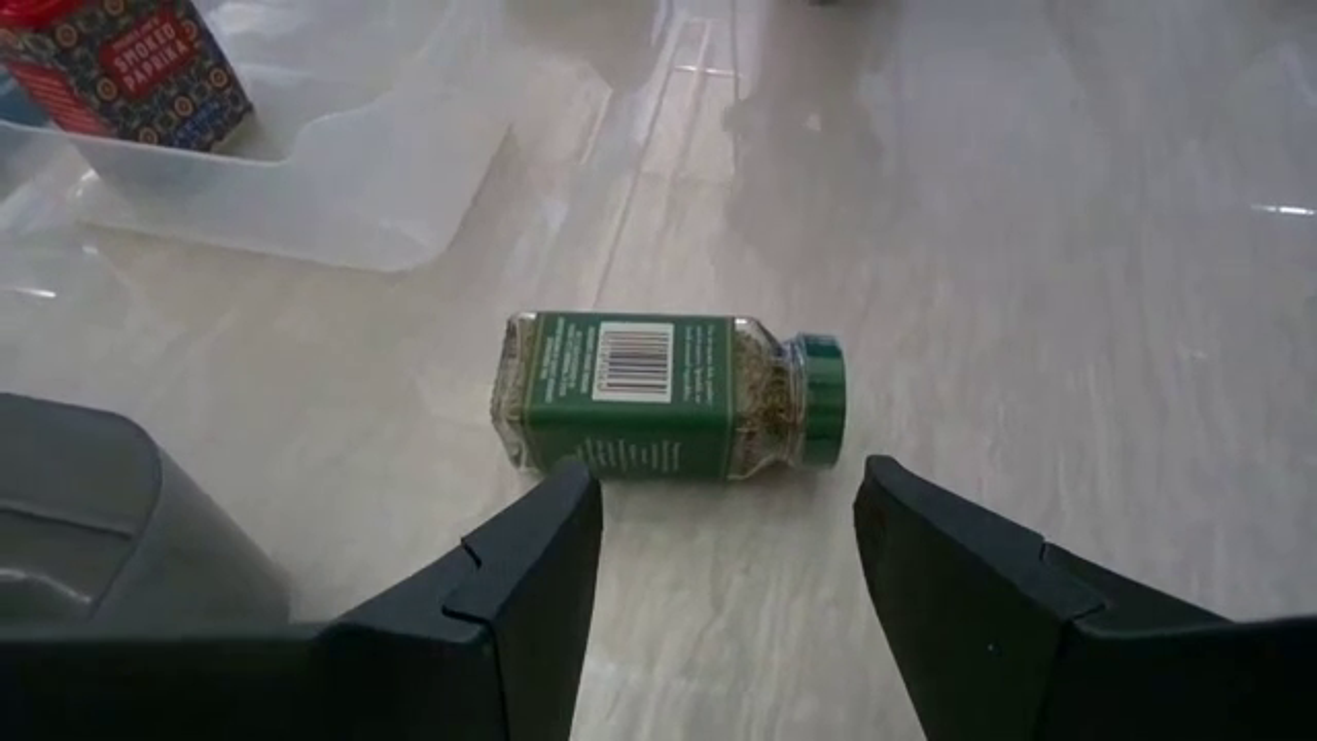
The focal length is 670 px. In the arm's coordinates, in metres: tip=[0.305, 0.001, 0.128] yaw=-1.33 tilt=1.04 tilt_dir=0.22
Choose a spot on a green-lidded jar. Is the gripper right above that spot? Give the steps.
Green-lidded jar: pixel (669, 392)
Going straight down, the gripper lands at: (689, 684)
Gap right in the image ≈ -0.008 m
Gap up in the image ≈ 0.069 m
Image right, in the arm's axes = (cos(yaw), sin(yaw)) = (cos(-1.33), sin(-1.33)) = (0.238, -0.971)
Image up, in the arm's axes = (-sin(yaw), cos(yaw)) = (0.971, 0.238)
Move = gap right × image right + gap up × image up = -0.008 × (0.238, -0.971) + 0.069 × (0.971, 0.238) = (0.065, 0.024) m
Target = tip + move = (0.305, 0.001) + (0.065, 0.024) = (0.370, 0.025) m
Length of the move = √(0.065² + 0.024²) = 0.069 m
Lined up (within 0.02 m)? 0.069 ≥ 0.02, so no
